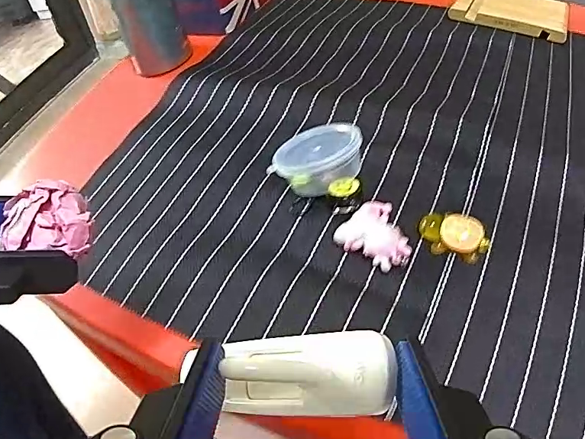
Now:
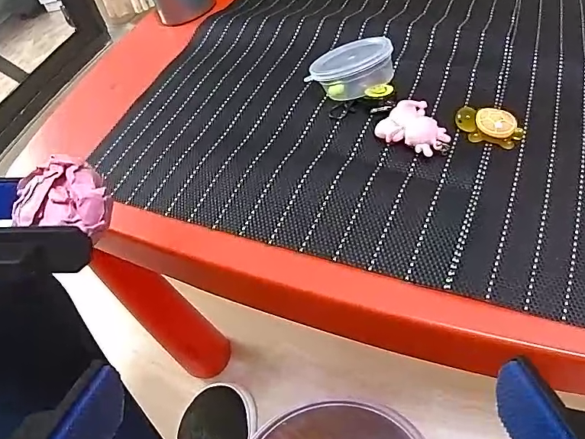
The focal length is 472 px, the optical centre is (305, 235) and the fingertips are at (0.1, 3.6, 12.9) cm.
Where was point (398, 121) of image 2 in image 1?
[359, 227]
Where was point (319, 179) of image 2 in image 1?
[273, 285]
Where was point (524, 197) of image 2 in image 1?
[479, 322]
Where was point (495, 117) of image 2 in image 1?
[461, 227]
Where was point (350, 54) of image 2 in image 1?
[317, 143]
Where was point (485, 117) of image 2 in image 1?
[450, 227]
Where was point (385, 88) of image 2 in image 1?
[350, 184]
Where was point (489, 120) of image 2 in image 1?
[455, 230]
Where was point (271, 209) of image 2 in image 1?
[223, 315]
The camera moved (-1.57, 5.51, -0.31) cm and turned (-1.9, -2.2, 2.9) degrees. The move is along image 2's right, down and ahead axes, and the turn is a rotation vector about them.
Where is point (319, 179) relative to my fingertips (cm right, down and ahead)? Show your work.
In image 1: (273, 285)
Lens distortion: small
Corrected for the turn = (273, 285) rotated by (1.9, 2.2, -2.9) degrees = (293, 270)
Shift in y = 270 - 179 = 91 px
Pixels from centre = 270 - 235 = 35 px
Depth = (focal length * move down - pixels from centre * move ahead) / shift = (472 * 5.51 - 35 * (-0.31)) / 91 = (2600.72 - (-10.85)) / 91 = 2611.57 / 91 = 28.7 cm
Right of the camera = (x - centre x) * depth / focal length = (319 - 305) * 28.7 / 472 = 0.9 cm
Down from the camera = (y - centre y) * depth / focal length = (179 - 235) * 28.7 / 472 = -3.4 cm
From the fingertips = (right, down, depth) - fingertips = (0.9, -3.4, 28.7) - (0.1, 3.6, 12.9) = (0.8, -7.0, 15.8) cm
Would the fingertips close on that exact spot? no
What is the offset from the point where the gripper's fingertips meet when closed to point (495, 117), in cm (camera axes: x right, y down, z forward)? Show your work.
In image 1: (461, 227)
Lens distortion: too large to triangulate
Depth by eye ≈ 26.8 cm
Right of the camera ≈ 11.7 cm
Down from the camera ≈ -7.3 cm
From the fingertips = (right, down, depth) - fingertips = (11.7, -7.3, 26.8) - (0.1, 3.6, 12.9) = (11.6, -10.9, 13.9) cm
Would the fingertips close on that exact spot? no
